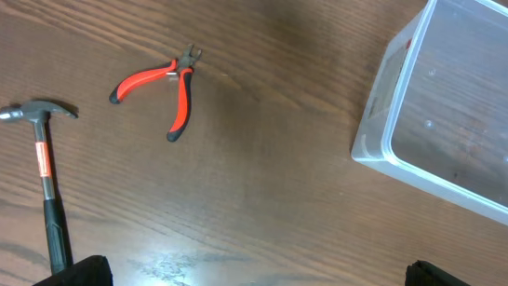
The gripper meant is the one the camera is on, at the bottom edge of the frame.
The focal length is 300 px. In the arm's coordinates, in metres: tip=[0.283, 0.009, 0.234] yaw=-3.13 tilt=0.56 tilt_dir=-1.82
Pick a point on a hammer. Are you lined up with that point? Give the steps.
Hammer: at (35, 111)
Spot straight below the gripper: (222, 215)
Gap right in the picture ≈ -0.194 m
Gap up in the picture ≈ 0.106 m
Picture right, in the arm's axes = (cos(yaw), sin(yaw)) = (cos(-3.13), sin(-3.13)) = (-1.000, -0.012)
Picture up, in the arm's axes = (-sin(yaw), cos(yaw)) = (0.012, -1.000)
Move = gap right · picture right + gap up · picture up = -0.194 · (-1.000, -0.012) + 0.106 · (0.012, -1.000) = (0.195, -0.104) m
Goal = tip + move = (0.283, 0.009) + (0.195, -0.104) = (0.478, -0.095) m
Length of the move = √(0.195² + (-0.104)²) = 0.221 m
Lined up (within 0.02 m)? 0.221 ≥ 0.02, so no
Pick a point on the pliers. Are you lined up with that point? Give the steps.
Pliers: at (180, 66)
Spot straight below the gripper: (222, 215)
Gap right in the picture ≈ -0.051 m
Gap up in the picture ≈ 0.166 m
Picture right, in the arm's axes = (cos(yaw), sin(yaw)) = (cos(-3.13), sin(-3.13)) = (-1.000, -0.012)
Picture up, in the arm's axes = (-sin(yaw), cos(yaw)) = (0.012, -1.000)
Move = gap right · picture right + gap up · picture up = -0.051 · (-1.000, -0.012) + 0.166 · (0.012, -1.000) = (0.053, -0.165) m
Goal = tip + move = (0.283, 0.009) + (0.053, -0.165) = (0.336, -0.156) m
Length of the move = √(0.053² + (-0.165)²) = 0.173 m
Lined up (within 0.02 m)? 0.173 ≥ 0.02, so no
